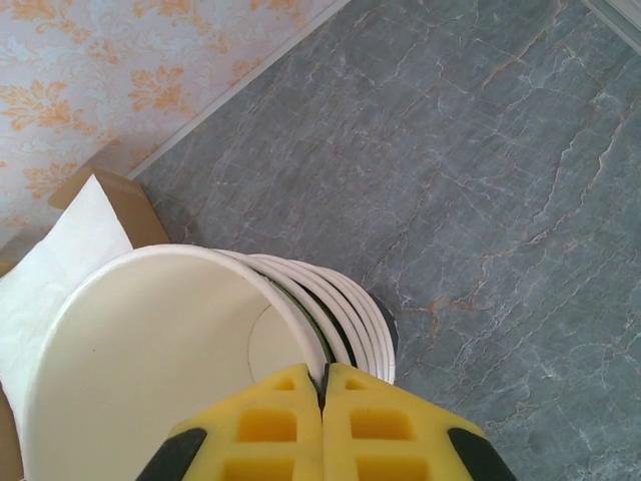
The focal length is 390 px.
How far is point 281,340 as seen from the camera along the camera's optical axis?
0.534 feet

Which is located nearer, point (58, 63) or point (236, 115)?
point (58, 63)

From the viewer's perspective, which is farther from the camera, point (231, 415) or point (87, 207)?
point (87, 207)

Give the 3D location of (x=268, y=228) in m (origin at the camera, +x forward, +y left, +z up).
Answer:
(0.337, 0.048, 0.007)

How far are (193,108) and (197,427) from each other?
0.389m

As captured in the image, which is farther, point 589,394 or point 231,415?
point 589,394

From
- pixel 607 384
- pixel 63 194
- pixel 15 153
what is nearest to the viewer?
pixel 607 384

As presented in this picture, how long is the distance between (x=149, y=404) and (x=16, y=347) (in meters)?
0.318

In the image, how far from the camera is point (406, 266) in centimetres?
29.2

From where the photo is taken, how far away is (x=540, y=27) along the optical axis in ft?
0.941

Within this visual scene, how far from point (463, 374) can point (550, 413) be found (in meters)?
0.056

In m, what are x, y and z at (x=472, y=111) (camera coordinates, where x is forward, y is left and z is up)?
(0.294, -0.111, 0.095)

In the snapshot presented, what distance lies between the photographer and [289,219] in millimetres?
331

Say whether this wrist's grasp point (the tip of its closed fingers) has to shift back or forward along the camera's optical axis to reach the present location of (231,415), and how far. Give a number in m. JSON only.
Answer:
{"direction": "back", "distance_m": 0.026}

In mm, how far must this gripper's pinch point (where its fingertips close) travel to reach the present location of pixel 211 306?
65

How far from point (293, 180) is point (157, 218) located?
144 mm

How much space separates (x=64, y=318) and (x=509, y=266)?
256 mm

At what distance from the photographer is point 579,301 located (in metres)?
0.251

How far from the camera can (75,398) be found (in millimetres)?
115

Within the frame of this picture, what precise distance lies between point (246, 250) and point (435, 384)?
0.606 feet

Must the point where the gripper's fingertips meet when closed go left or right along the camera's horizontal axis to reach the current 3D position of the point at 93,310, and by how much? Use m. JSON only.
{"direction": "left", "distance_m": 0.067}

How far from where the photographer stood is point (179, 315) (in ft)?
0.447

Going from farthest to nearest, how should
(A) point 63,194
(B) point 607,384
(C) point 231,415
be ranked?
(A) point 63,194
(B) point 607,384
(C) point 231,415

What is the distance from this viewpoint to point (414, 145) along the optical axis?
0.305 meters

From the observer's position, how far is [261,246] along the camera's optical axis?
337 millimetres

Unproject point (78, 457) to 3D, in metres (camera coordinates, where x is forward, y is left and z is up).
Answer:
(0.114, 0.072, -0.064)

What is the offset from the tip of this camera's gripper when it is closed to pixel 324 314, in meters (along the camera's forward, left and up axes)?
(0.017, 0.001, 0.014)
